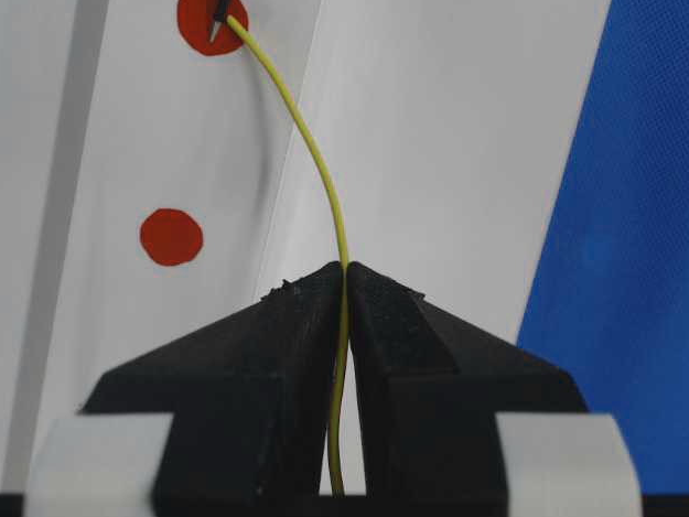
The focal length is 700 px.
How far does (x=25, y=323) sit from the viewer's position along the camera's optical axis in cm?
22.1

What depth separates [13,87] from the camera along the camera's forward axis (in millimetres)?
202

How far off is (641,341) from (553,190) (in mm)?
63

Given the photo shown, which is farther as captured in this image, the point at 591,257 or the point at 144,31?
the point at 591,257

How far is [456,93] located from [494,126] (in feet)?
0.053

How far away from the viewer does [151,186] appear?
0.191 m

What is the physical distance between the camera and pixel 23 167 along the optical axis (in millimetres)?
207

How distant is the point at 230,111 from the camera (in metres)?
0.188

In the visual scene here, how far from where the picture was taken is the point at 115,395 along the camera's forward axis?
7.2cm

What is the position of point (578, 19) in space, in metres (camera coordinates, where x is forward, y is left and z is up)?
(0.221, -0.074, 0.075)

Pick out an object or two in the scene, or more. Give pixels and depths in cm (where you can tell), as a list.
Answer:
- white board [458, 128]: 22.4 cm
- solder [326, 183]

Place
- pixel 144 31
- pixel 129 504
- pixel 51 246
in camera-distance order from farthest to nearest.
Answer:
pixel 51 246 → pixel 144 31 → pixel 129 504

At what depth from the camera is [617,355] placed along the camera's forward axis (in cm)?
24.5

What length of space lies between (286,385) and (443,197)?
0.160m

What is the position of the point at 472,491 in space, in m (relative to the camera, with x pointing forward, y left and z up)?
(0.061, -0.011, -0.020)

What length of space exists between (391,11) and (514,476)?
0.180 m

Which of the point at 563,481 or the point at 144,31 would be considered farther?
the point at 144,31

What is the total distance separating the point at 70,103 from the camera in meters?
0.195
